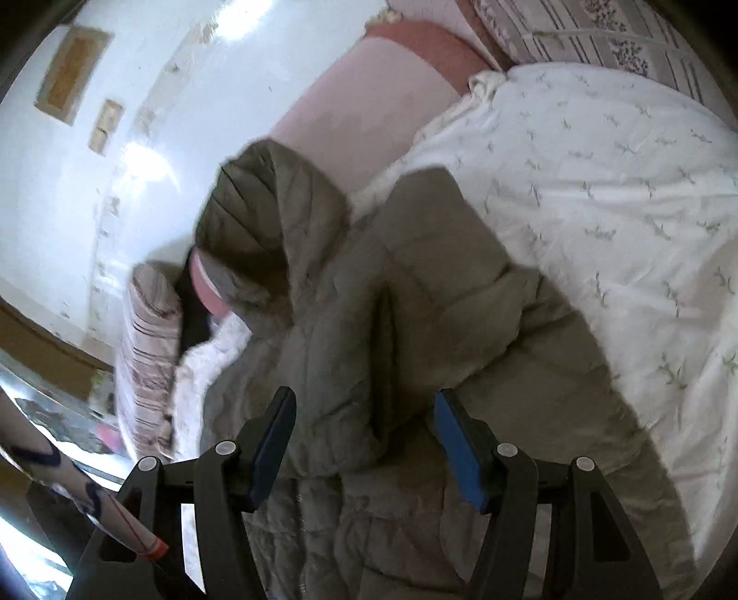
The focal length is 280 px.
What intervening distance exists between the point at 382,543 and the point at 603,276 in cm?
23.0

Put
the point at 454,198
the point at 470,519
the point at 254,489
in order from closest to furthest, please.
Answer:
the point at 254,489 → the point at 470,519 → the point at 454,198

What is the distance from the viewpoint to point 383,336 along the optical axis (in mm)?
182

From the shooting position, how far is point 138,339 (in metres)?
0.609

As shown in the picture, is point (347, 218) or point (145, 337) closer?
point (347, 218)

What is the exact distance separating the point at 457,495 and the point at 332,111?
1.727ft

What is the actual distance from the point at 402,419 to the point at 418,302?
0.259 feet

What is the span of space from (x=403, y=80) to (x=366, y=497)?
548mm

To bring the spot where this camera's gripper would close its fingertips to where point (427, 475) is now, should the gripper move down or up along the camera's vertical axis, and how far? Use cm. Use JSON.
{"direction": "down", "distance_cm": 6.0}

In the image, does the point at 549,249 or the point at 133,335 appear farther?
the point at 133,335

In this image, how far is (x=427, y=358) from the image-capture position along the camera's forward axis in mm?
173

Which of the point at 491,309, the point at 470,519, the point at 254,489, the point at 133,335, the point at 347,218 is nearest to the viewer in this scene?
the point at 254,489

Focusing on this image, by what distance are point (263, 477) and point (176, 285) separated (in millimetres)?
868

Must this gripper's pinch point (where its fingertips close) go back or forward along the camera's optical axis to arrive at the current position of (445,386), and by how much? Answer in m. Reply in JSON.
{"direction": "forward", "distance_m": 0.036}

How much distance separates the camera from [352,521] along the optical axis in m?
0.172

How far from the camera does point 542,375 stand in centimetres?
12.7

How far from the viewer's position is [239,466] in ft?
0.223

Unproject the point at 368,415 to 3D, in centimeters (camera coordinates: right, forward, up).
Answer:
(0.2, 16.8, -6.0)

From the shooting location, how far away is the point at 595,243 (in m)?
0.147

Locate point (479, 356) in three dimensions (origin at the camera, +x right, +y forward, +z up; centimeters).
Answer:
(6.7, 15.6, -2.2)

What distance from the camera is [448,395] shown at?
0.103m

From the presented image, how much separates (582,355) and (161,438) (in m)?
1.051

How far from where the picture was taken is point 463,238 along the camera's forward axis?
0.182m

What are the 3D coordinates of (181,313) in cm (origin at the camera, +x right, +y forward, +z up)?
(-51.7, 68.3, 1.5)

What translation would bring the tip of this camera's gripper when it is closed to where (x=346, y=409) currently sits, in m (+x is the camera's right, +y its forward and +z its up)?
(-0.013, 0.045, -0.021)

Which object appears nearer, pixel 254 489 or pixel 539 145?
pixel 254 489

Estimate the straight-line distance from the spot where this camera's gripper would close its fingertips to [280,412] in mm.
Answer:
46
